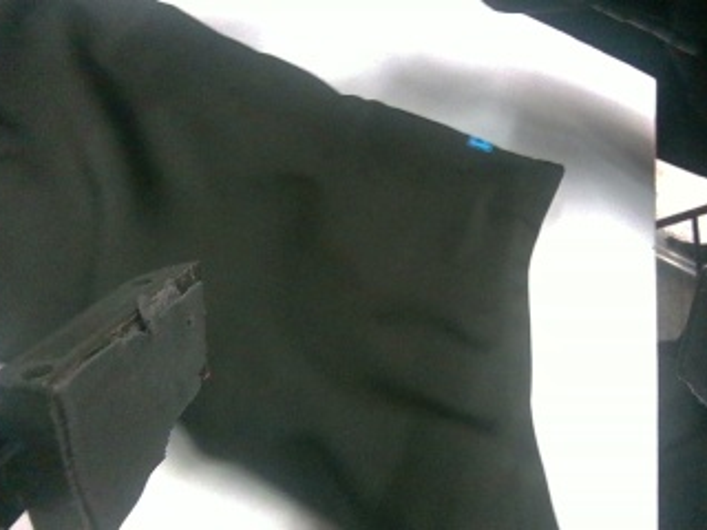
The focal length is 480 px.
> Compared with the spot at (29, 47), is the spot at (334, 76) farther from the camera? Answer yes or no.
Yes.
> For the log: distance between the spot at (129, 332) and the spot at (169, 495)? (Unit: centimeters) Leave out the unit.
9.9
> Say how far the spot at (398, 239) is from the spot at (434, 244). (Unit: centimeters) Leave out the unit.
1.7
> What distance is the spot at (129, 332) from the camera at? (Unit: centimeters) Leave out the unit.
7.2
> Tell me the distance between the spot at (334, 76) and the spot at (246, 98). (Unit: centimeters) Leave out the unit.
6.0
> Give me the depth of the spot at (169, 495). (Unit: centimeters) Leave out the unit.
14.8
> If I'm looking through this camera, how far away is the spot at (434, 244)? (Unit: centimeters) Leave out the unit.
21.7
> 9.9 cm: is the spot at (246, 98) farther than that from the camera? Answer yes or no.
Yes.
